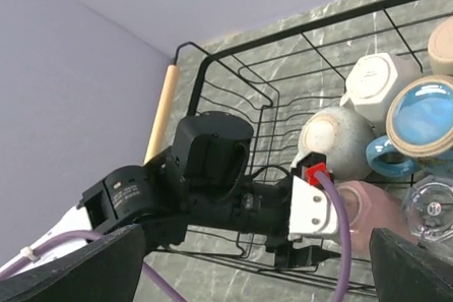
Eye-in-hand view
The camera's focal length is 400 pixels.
how far from the white mug located at (336, 132) are the gripper tips right now
Use inches. Digits only.
13.9
Along the approach axis only, how far from the fingertips to the blue mug located at (431, 124)? Use inches. Digits only.
8.0
How far is the blue mug located at (431, 124) laterally from where the fingertips are? Use inches.
right: 6.1
